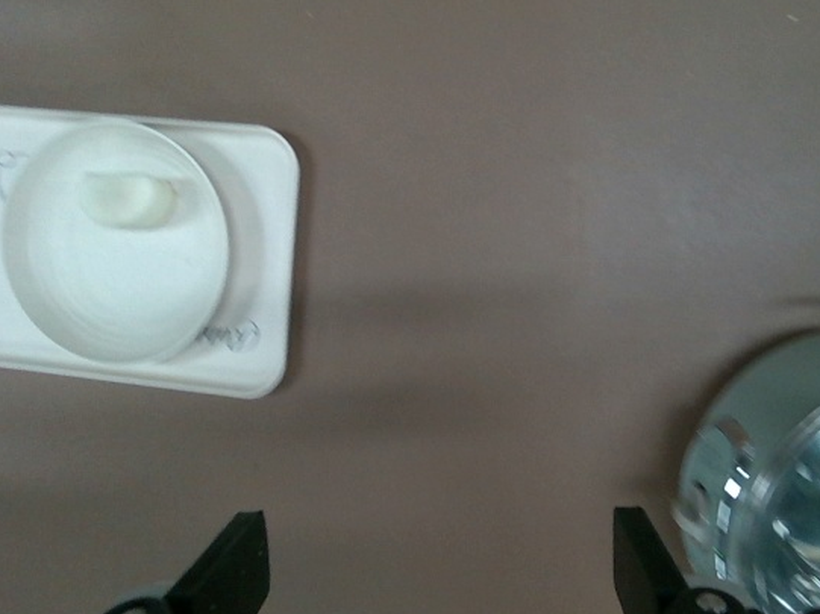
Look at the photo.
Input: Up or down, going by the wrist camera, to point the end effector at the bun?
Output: Up.
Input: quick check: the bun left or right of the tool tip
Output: Left.
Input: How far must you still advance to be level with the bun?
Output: About 32.0 cm.
